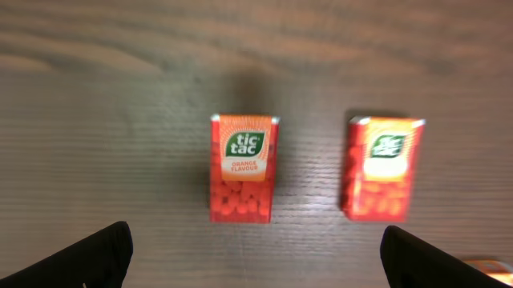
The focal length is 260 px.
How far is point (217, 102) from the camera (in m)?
0.155
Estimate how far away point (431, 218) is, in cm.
17.2
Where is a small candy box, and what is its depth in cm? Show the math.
Position in the image: (244, 134)
Edges: (242, 221), (244, 115)
Apparent size = √((244 - 242)² + (221 - 115)²) = 106 px
True size ≈ 6.5 cm
Distance from the camera = focal length · true size / apparent size = 260 · 6.5 / 106 = 15.9 cm
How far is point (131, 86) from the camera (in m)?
0.152
